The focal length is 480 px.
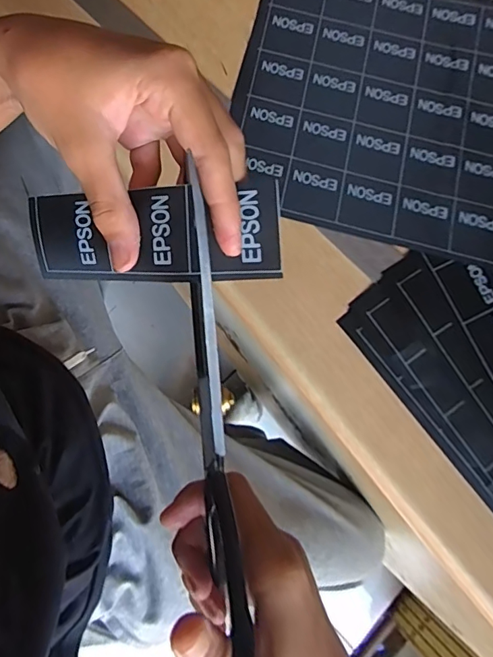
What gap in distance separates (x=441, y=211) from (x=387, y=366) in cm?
11.8

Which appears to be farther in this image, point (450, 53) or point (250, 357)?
point (250, 357)

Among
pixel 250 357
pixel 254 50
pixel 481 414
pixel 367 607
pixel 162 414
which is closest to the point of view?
pixel 254 50

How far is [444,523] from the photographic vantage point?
1.240 ft

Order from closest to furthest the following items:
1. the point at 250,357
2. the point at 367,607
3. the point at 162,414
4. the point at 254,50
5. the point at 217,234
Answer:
the point at 217,234
the point at 254,50
the point at 162,414
the point at 250,357
the point at 367,607

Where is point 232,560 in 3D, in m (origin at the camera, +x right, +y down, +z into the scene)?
(-0.011, 0.091, 0.231)

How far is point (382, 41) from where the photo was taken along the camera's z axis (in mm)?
366

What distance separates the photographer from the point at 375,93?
0.366 meters

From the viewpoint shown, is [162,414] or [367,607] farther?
[367,607]

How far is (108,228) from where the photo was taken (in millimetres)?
202

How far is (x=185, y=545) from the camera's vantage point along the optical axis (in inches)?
10.88

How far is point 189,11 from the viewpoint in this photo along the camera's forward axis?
0.333 meters

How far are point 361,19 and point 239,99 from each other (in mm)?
121

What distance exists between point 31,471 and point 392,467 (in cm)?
24.7

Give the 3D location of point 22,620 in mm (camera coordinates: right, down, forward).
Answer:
(-127, 155, 287)

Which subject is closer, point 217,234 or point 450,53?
point 217,234

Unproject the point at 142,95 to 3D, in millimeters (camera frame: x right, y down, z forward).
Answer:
(-43, -99, 183)

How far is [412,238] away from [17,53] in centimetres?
29.1

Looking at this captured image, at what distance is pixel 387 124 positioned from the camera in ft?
1.206

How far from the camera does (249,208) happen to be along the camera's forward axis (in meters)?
0.210

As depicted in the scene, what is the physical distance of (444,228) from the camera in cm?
37.6

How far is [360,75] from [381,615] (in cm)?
111.2
